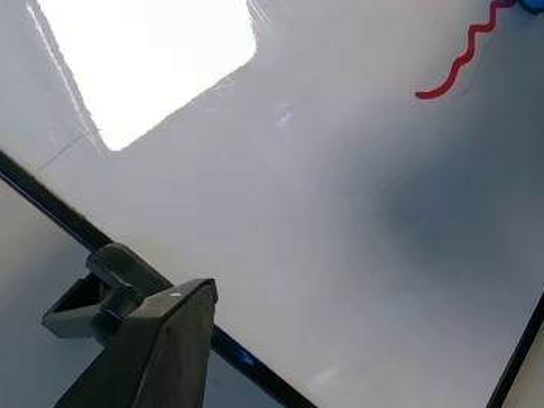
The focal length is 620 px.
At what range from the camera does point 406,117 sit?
0.418 feet

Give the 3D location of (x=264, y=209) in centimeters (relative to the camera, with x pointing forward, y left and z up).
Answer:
(10.8, 0.1, -0.1)

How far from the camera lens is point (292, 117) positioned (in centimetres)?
11.7

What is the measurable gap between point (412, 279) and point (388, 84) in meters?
0.04

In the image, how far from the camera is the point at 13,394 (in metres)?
0.18

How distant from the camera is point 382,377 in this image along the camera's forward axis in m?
0.11

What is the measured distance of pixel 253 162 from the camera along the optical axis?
0.11 metres

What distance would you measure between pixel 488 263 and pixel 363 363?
38 millimetres

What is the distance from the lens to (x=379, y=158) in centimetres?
12.2

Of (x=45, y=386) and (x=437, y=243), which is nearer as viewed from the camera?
(x=437, y=243)

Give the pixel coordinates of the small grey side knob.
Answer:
[94, 295]

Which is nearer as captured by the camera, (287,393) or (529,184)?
(287,393)

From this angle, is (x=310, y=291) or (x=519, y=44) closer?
(x=310, y=291)

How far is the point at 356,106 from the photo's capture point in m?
0.12

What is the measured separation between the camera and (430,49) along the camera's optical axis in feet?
0.45

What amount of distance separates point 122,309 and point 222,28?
0.06 metres

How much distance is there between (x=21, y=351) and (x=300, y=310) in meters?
0.12

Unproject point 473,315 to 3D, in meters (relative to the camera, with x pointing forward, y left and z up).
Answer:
(0.118, -0.040, -0.022)
